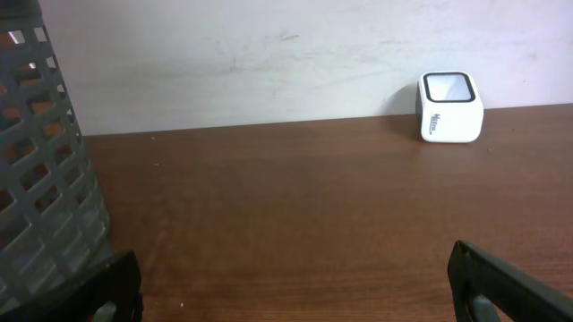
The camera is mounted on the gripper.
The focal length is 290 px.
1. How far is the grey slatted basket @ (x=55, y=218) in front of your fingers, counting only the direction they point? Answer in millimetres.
122 millimetres from the fingertips.
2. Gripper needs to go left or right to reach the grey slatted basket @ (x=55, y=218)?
Easy: left.
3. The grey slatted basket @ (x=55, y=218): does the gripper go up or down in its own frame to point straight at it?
Move down.
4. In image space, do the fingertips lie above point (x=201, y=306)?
Yes.
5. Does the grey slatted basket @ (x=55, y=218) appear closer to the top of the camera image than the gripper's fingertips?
Yes.
